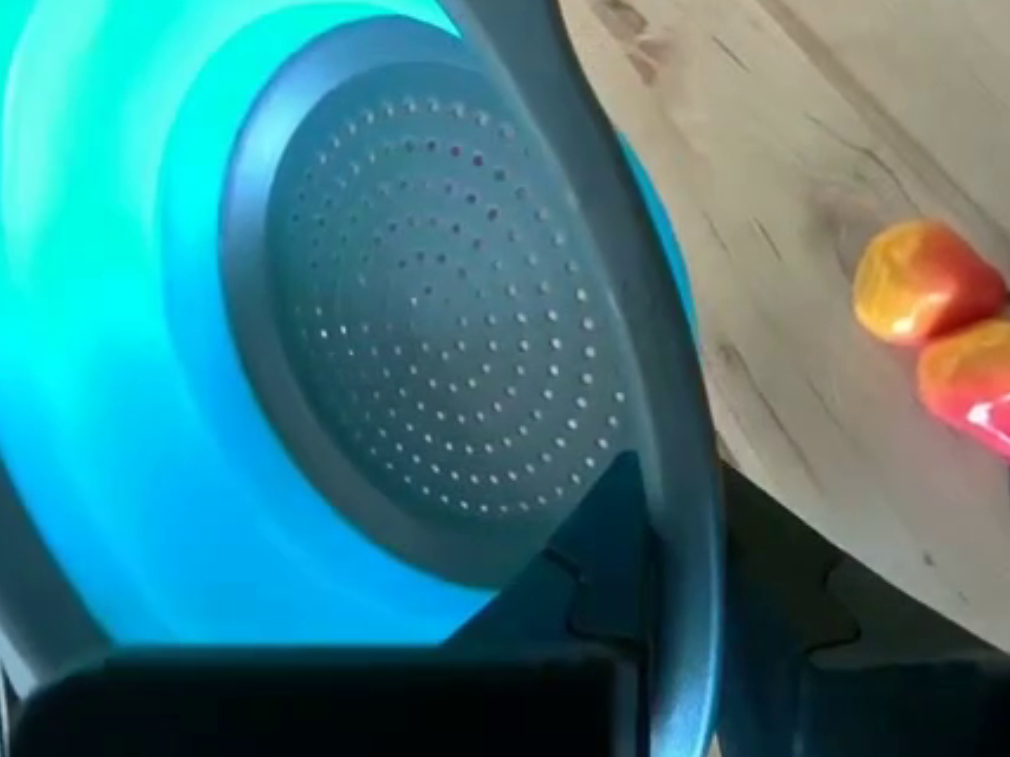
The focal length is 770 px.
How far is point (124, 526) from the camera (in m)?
0.175
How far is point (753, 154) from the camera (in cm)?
24.5
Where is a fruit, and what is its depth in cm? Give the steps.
Position in the image: (930, 289)
Endpoints: (900, 223), (944, 333)
Span in pixels = sqrt((944 - 900)**2 + (333 - 223)**2) = 118 px
True span ~ 3.0 cm
Distance from the camera = focal length * true span / span in pixels = 770 * 3.0 / 118 = 19.6 cm
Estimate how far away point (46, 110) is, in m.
0.155
